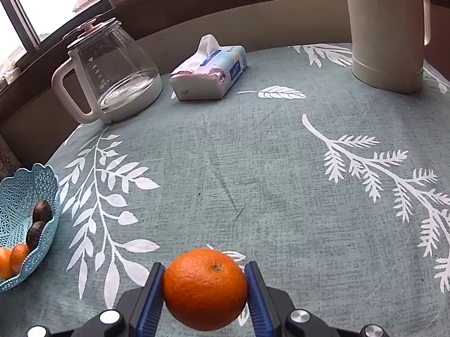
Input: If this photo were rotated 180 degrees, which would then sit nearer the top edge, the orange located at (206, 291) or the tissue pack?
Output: the orange
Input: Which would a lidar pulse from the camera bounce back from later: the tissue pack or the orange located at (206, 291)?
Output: the tissue pack
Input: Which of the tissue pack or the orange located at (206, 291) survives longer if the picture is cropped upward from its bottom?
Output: the tissue pack
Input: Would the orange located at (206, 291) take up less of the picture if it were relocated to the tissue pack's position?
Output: yes
